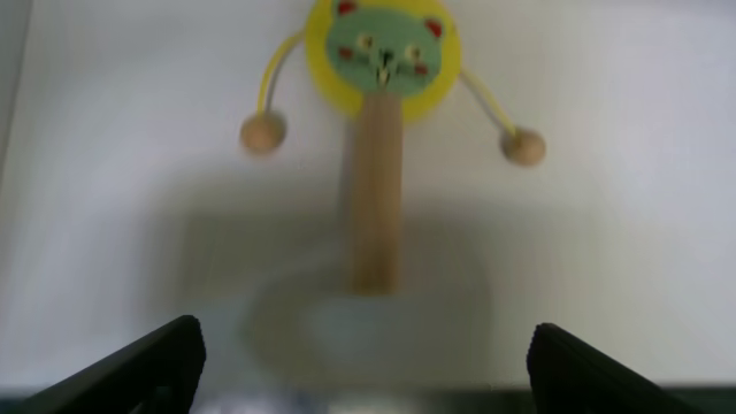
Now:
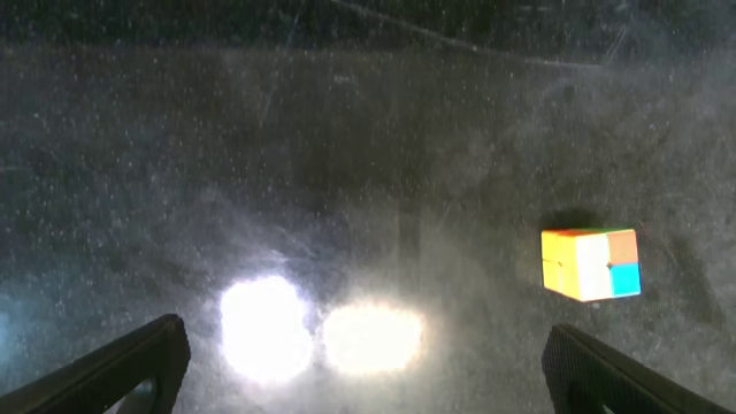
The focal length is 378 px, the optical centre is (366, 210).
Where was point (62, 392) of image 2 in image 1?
on the gripper
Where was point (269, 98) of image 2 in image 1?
out of view
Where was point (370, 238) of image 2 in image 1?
out of view
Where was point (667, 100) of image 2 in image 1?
out of view
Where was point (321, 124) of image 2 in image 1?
out of view
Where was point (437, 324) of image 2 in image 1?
out of view
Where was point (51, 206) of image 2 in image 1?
out of view
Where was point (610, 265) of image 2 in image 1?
out of view
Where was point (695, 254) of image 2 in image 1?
out of view
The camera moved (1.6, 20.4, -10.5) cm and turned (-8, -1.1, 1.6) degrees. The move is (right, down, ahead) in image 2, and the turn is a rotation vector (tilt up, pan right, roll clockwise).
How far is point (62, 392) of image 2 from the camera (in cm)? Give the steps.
Match in image 1: it moves with the camera, so can't triangulate
Depth by eye ≈ 6.2 cm
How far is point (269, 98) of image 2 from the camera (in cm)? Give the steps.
Match in image 1: out of view, so can't triangulate
Depth by eye ≈ 31.2 cm
